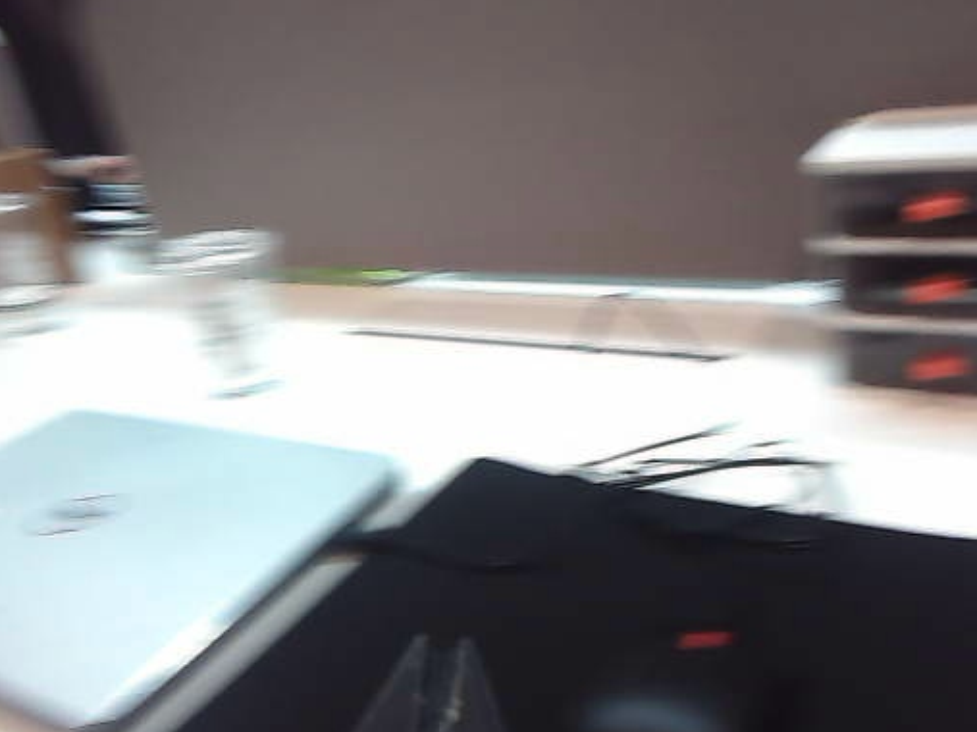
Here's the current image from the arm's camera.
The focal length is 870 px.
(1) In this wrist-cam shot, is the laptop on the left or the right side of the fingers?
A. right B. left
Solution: B
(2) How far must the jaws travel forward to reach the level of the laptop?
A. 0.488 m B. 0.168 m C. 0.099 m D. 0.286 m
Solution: D
